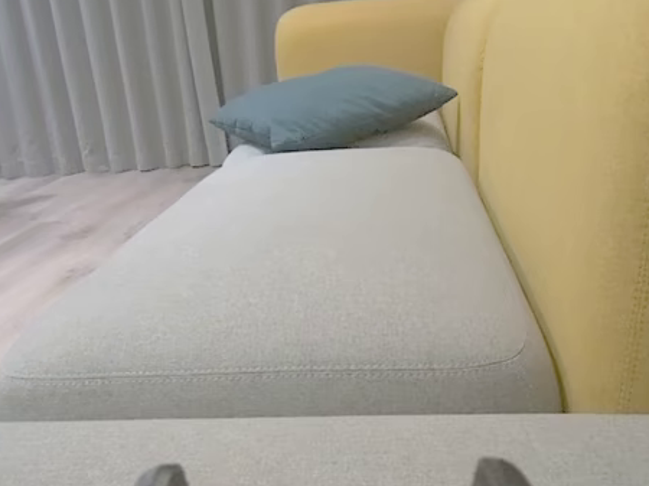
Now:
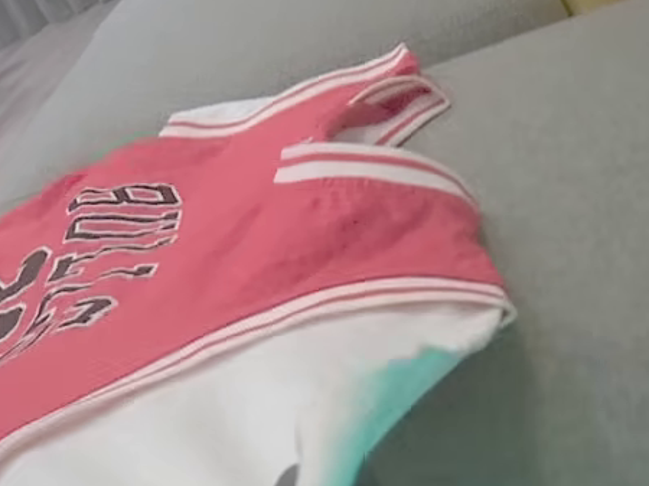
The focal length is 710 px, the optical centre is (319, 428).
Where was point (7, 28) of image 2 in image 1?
[46, 162]
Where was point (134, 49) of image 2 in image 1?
[174, 275]
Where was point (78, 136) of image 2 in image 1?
[100, 340]
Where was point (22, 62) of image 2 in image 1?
[48, 197]
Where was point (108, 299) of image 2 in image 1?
out of view
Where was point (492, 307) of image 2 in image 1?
out of view
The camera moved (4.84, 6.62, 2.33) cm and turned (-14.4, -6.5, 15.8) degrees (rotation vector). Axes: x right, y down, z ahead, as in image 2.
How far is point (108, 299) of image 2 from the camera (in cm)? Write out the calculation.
Match in image 1: out of view, so can't triangulate
Depth by eye ≈ 27.8 cm
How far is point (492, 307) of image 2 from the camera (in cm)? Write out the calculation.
Match in image 1: out of view, so can't triangulate
Depth by eye ≈ 18.2 cm
